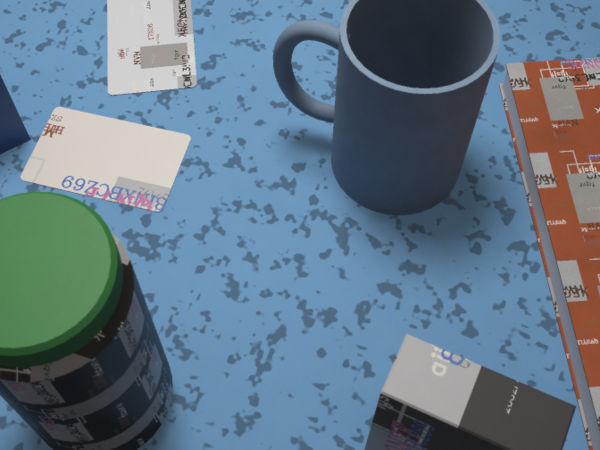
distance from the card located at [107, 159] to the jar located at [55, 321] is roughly 213 mm
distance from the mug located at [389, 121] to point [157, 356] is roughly 150 mm
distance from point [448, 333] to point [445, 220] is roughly 66 mm
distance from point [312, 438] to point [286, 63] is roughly 190 mm
